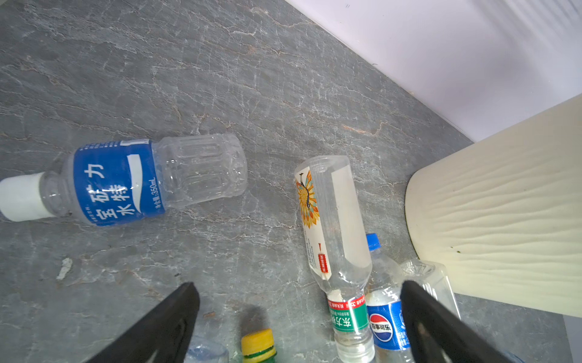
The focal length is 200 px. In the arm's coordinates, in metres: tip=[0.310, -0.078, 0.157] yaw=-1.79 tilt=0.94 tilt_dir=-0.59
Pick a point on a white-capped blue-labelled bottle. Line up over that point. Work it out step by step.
White-capped blue-labelled bottle: pixel (120, 182)
Where the gripper would land: (231, 280)
Offset right in the image ≈ -0.098 m
Offset up in the image ≈ 0.067 m
Image right, in the arm's axes = (cos(yaw), sin(yaw)) = (cos(-1.79), sin(-1.79)) = (-0.217, -0.976)
Image up, in the arm's axes = (-sin(yaw), cos(yaw)) = (0.976, -0.217)
Move = offset right * image right + offset up * image up = -0.098 * (-0.217, -0.976) + 0.067 * (0.976, -0.217) = (0.087, 0.081) m
Target = tip + move = (0.310, -0.078) + (0.087, 0.081) = (0.397, 0.003) m
Distance to move = sqrt(0.087^2 + 0.081^2) = 0.119 m
Lined up already (within 0.02 m)? 0.119 >= 0.02, so no
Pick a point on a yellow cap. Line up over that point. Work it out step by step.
Yellow cap: pixel (257, 342)
Where the gripper would land: (231, 280)
Offset right in the image ≈ 0.024 m
Offset up in the image ≈ -0.047 m
Image right, in the arm's axes = (cos(yaw), sin(yaw)) = (cos(-1.79), sin(-1.79)) = (-0.217, -0.976)
Image up, in the arm's axes = (-sin(yaw), cos(yaw)) = (0.976, -0.217)
Move = offset right * image right + offset up * image up = 0.024 * (-0.217, -0.976) + (-0.047) * (0.976, -0.217) = (-0.051, -0.013) m
Target = tip + move = (0.310, -0.078) + (-0.051, -0.013) = (0.259, -0.091) m
Distance to move = sqrt((-0.051)^2 + (-0.013)^2) = 0.053 m
Lined up already (within 0.02 m)? 0.053 >= 0.02, so no
